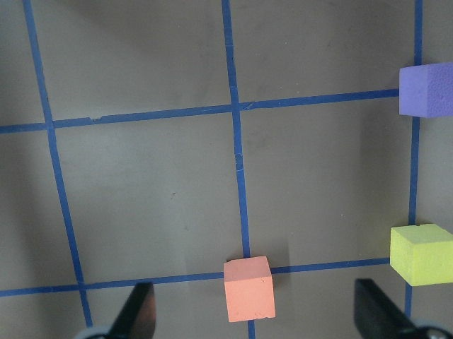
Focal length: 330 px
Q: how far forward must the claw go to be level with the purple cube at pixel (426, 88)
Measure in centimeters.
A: 22.4 cm
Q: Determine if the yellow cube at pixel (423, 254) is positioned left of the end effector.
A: No
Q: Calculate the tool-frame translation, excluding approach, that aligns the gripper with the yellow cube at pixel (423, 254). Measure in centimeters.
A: Right 23.3 cm and down 7.7 cm
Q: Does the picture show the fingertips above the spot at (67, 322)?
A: Yes
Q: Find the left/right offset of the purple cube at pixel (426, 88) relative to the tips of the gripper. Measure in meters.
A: Right 0.210 m
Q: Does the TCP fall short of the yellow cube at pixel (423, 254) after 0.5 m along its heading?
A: No
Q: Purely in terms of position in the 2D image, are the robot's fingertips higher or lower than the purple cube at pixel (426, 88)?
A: Lower
